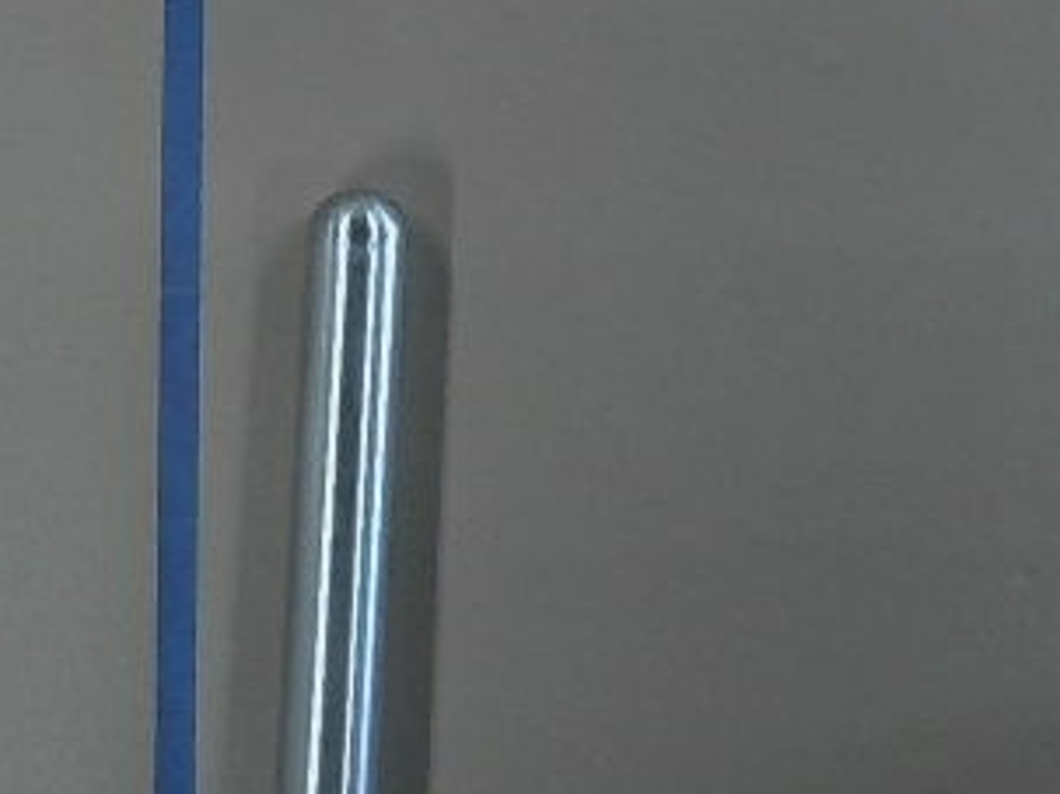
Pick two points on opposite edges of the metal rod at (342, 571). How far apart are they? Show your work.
Physical span ≈ 2.1 cm
Opposite edges: (292, 569), (383, 573)
Span in the image = sqrt((383 - 292)^2 + (573 - 569)^2) = 91 px
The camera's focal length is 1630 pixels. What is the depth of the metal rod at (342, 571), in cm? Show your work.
Depth = focal length * physical span / span in the image = 1630 * 2.1 / 91 = 37.6 cm
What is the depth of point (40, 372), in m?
0.40
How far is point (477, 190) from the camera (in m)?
0.39
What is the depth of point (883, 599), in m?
0.39
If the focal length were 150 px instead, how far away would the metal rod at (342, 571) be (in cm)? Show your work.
Depth = focal length * physical span / span in the image = 150 * 2.1 / 91 = 3.5 cm
